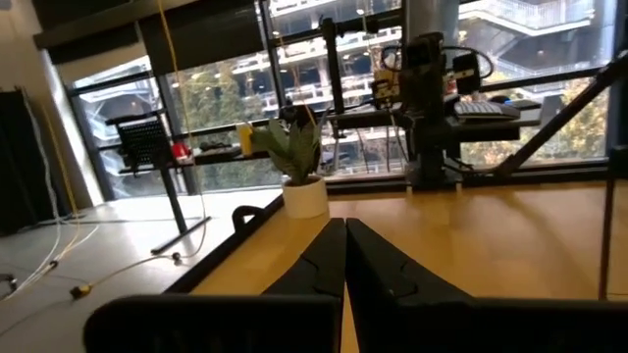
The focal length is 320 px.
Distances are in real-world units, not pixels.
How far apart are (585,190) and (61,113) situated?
5.334 meters

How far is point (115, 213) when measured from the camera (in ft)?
13.889

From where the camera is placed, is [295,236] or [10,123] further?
[10,123]

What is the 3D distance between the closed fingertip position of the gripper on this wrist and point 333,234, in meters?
0.021

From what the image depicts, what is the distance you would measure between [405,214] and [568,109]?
15.09 inches

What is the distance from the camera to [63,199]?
4.291 m

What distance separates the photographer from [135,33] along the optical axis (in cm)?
367.4

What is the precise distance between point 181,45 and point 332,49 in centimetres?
289.5

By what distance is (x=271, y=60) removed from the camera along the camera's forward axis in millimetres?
3362

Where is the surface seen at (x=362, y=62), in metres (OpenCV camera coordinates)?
(0.433, -1.113, 3.008)

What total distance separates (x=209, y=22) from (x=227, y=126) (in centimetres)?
111.5

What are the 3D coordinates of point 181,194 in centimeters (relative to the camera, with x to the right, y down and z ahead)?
(-171.5, 19.1, 399.9)

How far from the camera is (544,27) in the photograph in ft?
8.633

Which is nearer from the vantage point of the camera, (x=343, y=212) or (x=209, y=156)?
(x=343, y=212)

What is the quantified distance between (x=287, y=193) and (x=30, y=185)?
4.914 m

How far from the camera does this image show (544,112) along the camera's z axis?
1042 mm

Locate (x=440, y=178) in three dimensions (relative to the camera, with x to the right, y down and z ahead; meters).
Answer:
(0.282, -0.001, 0.727)

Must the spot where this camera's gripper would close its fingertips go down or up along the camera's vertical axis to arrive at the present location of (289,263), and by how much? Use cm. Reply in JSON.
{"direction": "down", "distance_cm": 11.9}

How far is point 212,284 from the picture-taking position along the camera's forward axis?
501 millimetres

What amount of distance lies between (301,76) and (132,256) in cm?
240.7

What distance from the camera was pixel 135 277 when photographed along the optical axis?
2.482 meters

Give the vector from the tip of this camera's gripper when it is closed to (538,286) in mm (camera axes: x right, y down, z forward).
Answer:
(250, 107, 261)

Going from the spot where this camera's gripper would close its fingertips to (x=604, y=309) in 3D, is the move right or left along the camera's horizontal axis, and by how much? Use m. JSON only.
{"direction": "right", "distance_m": 0.022}

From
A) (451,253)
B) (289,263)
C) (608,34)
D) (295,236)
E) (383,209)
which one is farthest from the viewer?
(608,34)

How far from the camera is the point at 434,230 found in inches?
21.44

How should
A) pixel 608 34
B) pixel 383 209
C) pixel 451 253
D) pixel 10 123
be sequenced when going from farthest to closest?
pixel 10 123
pixel 608 34
pixel 383 209
pixel 451 253
